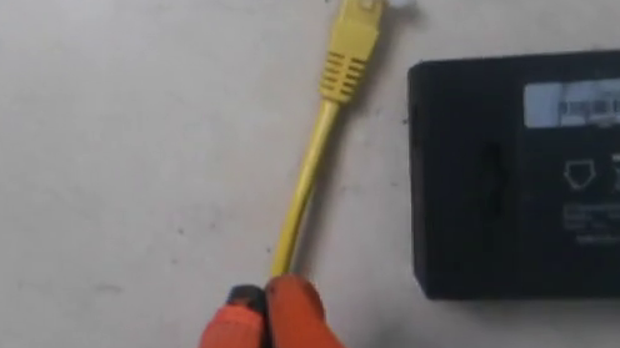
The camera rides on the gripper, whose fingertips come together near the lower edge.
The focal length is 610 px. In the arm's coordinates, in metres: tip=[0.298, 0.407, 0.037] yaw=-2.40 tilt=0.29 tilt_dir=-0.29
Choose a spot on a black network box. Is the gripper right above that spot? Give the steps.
Black network box: at (538, 193)
Spot straight below the gripper: (287, 280)
Gap right in the picture ≈ 0.054 m
Gap up in the picture ≈ 0.028 m
Picture right, in the arm's axes = (cos(yaw), sin(yaw)) = (cos(-2.40), sin(-2.40)) = (-0.737, -0.675)
Picture up, in the arm's axes = (-sin(yaw), cos(yaw)) = (0.675, -0.737)
Move = gap right · picture right + gap up · picture up = 0.054 · (-0.737, -0.675) + 0.028 · (0.675, -0.737) = (-0.021, -0.057) m
New position = tip + move = (0.298, 0.407) + (-0.021, -0.057) = (0.277, 0.350) m
Distance to move = √((-0.021)² + (-0.057)²) = 0.061 m
Lined up (within 0.02 m)? 0.061 ≥ 0.02, so no
